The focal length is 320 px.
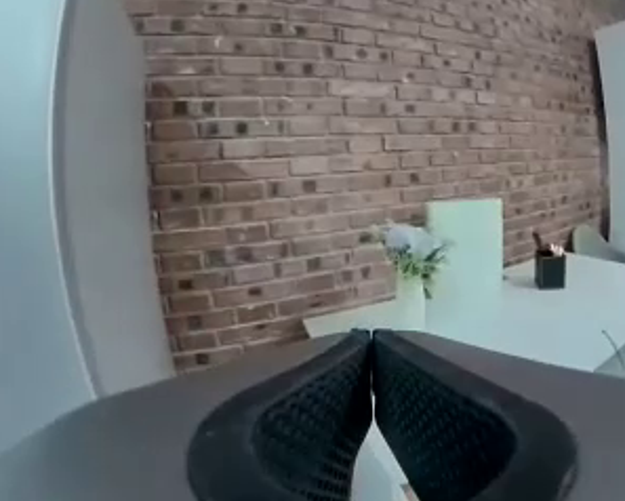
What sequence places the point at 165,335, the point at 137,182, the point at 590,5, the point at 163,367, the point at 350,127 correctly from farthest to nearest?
the point at 590,5, the point at 350,127, the point at 165,335, the point at 163,367, the point at 137,182

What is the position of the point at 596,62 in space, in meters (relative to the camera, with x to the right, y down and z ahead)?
(1.636, -1.031, 1.182)

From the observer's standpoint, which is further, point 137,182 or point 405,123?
point 405,123

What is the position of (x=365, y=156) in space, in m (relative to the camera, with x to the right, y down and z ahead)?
(0.158, -0.285, 0.930)

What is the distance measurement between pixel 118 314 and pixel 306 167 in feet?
2.029

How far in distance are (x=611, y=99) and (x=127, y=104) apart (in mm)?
2076

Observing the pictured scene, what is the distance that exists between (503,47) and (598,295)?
3.387ft

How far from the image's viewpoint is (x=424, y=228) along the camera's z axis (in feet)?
3.419

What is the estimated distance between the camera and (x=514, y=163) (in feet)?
3.651

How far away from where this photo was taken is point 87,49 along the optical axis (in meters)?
0.288

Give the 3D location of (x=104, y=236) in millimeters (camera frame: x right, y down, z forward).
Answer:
(-277, -9, 399)

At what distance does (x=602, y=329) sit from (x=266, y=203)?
966mm

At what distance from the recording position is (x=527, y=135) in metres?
1.108

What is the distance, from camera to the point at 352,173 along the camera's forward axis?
931mm

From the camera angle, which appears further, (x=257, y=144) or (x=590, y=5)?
(x=590, y=5)

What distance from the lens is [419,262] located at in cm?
66.6

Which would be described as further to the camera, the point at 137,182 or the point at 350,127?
the point at 350,127

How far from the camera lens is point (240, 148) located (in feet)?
2.718

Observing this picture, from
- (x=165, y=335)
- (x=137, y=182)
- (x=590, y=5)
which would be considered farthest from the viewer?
(x=590, y=5)

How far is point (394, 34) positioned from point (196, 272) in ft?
3.135

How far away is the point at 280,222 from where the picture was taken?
0.906 metres

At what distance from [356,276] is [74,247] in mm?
812

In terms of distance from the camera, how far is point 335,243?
966mm
